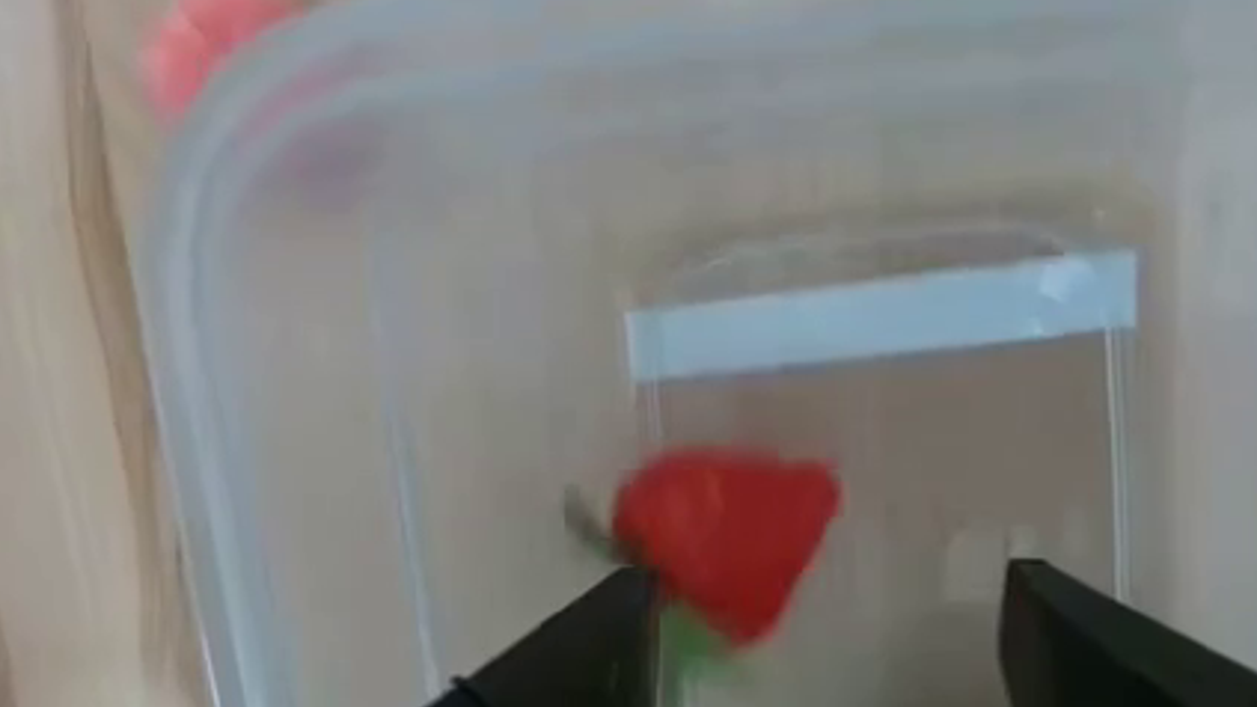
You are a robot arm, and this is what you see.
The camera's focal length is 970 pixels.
depth reading for the red strawberry near 720,509 (mm): 157
the red strawberry near 720,509 span across (mm): 33
